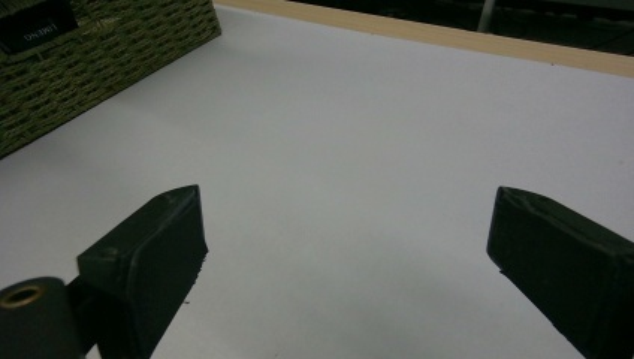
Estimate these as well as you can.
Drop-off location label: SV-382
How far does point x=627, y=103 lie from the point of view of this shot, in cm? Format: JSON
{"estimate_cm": 28.1}
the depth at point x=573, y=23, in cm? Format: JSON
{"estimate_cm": 162.5}
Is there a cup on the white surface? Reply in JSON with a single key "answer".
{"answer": "no"}
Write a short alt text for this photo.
Two dark gripper jaws over a bare white surface, with part of a green woven basket in the upper left corner.
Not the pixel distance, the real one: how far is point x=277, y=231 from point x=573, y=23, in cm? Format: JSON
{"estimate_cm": 209.1}
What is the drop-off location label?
SV-382
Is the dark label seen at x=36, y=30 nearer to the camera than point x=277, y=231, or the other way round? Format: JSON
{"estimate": "point x=277, y=231"}
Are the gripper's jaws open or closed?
The gripper's jaws are open, with a wide gap between them.
